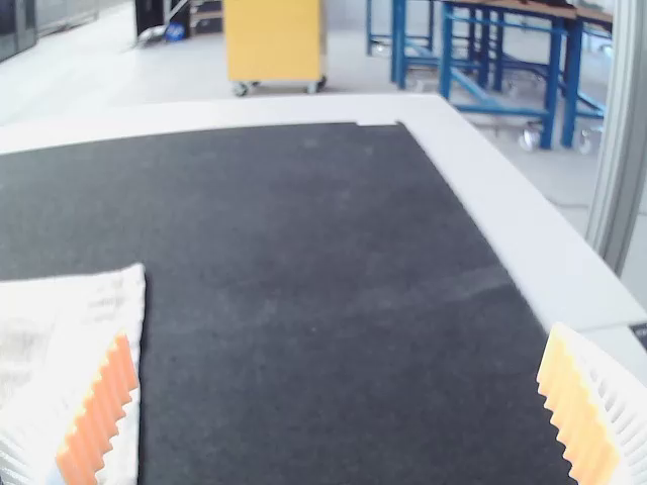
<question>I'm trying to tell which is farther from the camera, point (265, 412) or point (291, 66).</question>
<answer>Point (291, 66)</answer>
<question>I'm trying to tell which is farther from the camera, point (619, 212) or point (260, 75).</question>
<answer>Point (260, 75)</answer>
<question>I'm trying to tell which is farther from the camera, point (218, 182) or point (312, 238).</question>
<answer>Point (218, 182)</answer>
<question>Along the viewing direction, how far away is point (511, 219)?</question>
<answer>60.1 cm</answer>
